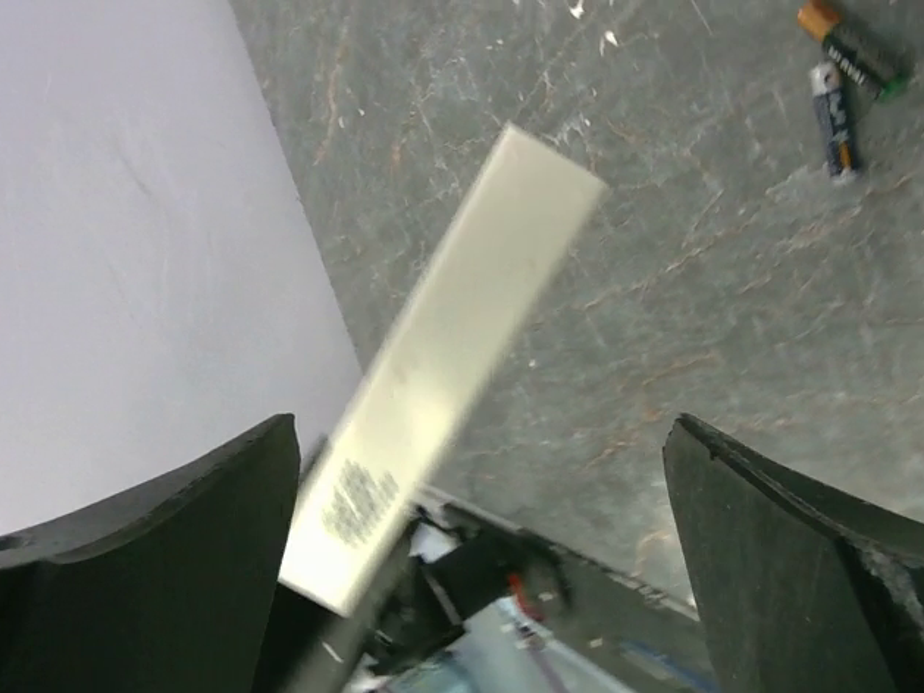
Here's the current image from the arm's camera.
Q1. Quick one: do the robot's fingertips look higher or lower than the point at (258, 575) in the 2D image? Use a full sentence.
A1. The robot's fingertips are higher in the 2D image.

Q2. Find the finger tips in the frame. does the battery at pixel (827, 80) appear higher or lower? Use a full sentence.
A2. In the frame, the battery at pixel (827, 80) appears higher than the finger tips.

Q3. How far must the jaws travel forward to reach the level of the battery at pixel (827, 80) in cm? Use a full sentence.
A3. The forward offset of the battery at pixel (827, 80) from the gripper's fingertips along the gripper's axis is 12.9 centimetres.

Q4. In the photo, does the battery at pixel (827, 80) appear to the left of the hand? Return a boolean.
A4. false

